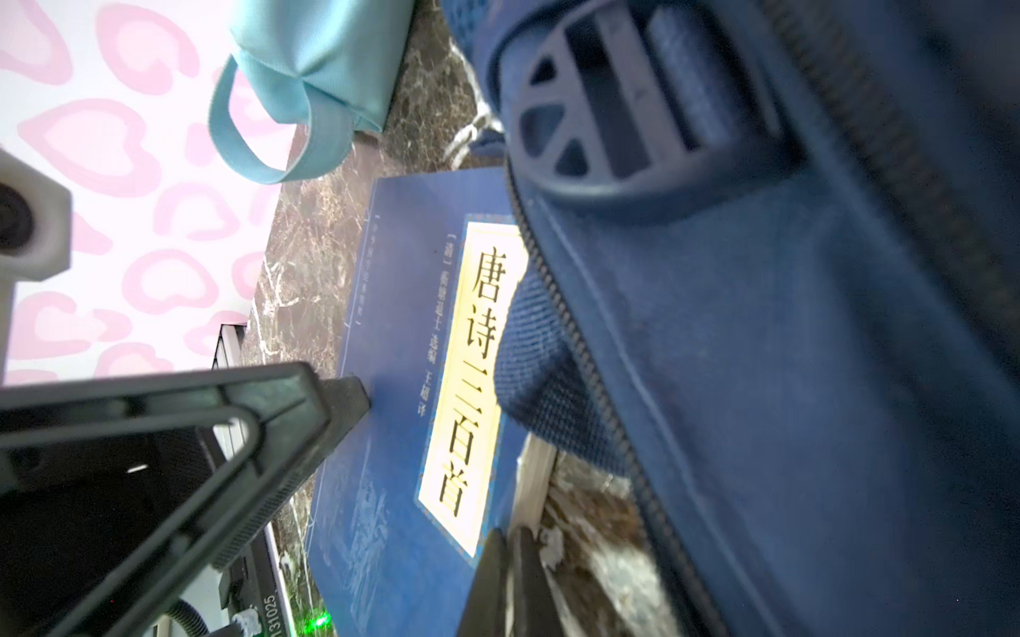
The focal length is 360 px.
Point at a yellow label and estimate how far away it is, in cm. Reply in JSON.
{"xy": [494, 261], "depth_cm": 10.2}
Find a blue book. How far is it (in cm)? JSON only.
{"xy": [412, 498], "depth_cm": 12.1}
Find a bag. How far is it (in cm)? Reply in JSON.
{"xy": [320, 51], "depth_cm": 14.1}
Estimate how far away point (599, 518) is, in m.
0.091
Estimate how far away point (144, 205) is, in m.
0.325
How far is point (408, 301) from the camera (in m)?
0.136
